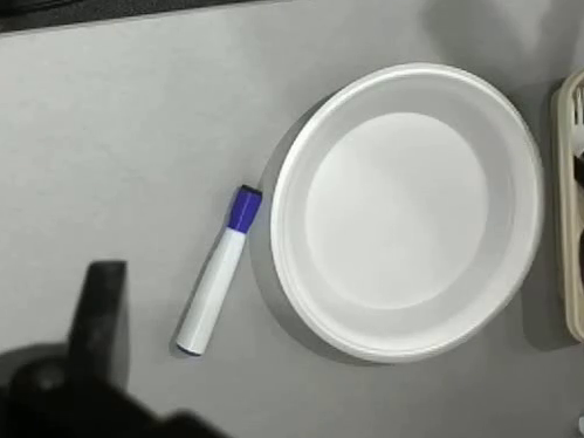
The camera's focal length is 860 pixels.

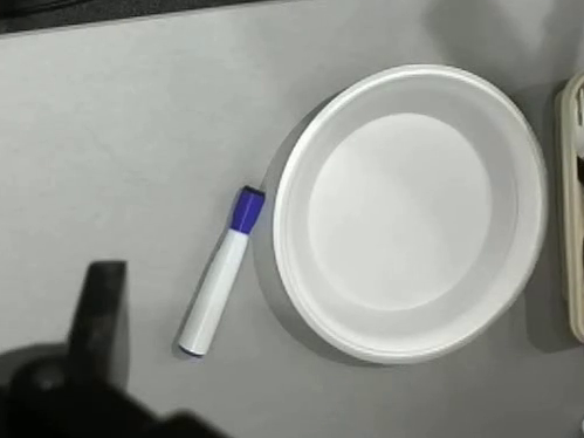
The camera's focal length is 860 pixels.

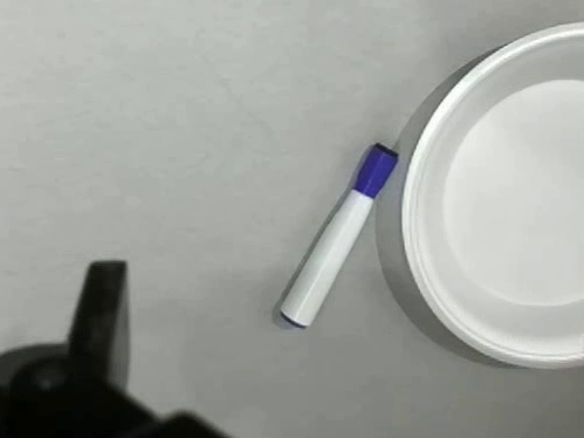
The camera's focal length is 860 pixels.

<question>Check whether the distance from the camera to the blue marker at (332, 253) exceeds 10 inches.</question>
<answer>Yep.</answer>
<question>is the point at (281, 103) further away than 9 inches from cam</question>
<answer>Yep.</answer>
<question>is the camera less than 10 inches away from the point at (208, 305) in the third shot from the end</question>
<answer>Nope.</answer>
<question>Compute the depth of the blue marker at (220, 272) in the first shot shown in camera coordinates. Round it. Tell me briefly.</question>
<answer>Its depth is about 25 inches.</answer>
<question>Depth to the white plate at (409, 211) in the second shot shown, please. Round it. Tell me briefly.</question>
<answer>It's 27 inches away.</answer>
